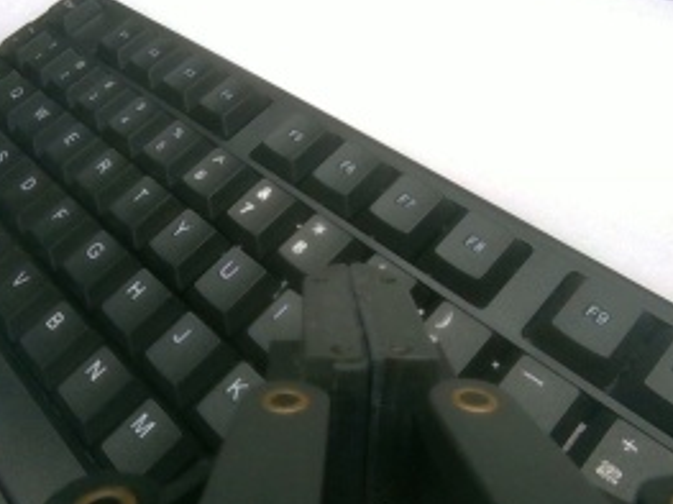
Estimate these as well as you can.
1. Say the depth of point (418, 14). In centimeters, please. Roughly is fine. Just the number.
21
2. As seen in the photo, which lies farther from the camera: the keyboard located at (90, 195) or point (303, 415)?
keyboard located at (90, 195)
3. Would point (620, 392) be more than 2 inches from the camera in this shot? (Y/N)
Y
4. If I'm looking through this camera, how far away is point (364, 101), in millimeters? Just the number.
188
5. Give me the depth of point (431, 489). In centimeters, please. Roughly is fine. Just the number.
7
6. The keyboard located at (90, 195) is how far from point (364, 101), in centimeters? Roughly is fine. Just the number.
9
